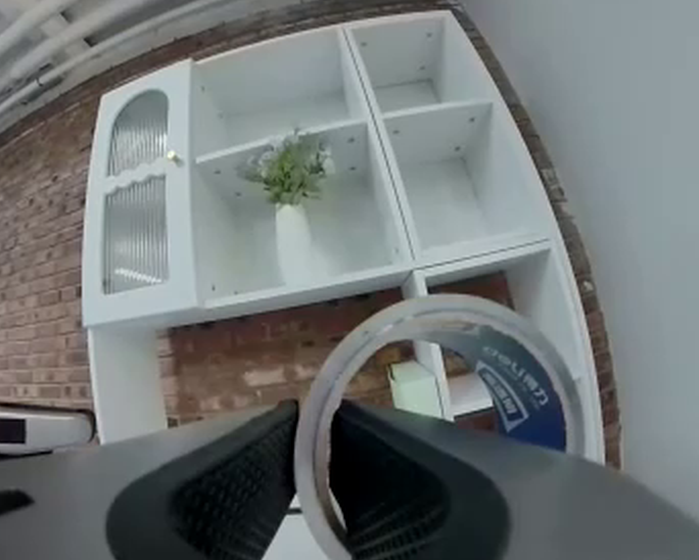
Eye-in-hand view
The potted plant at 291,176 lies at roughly 58.1 cm from the camera.
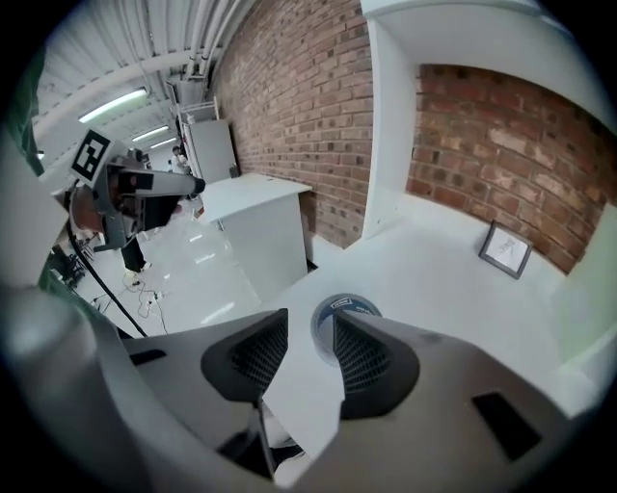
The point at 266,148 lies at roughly 114.3 cm from the camera.
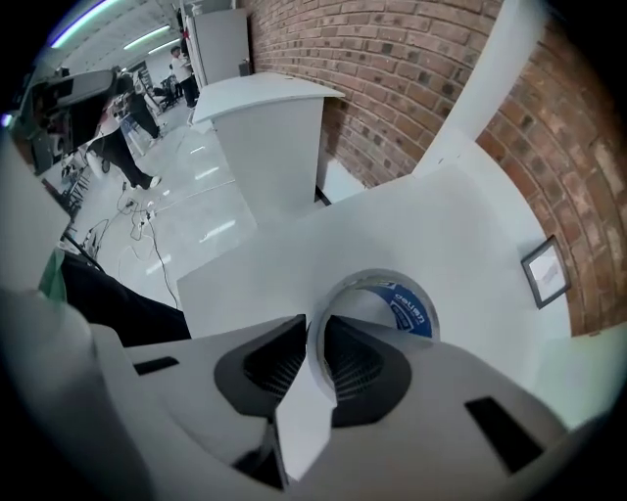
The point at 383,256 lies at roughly 15.5 cm from the camera.
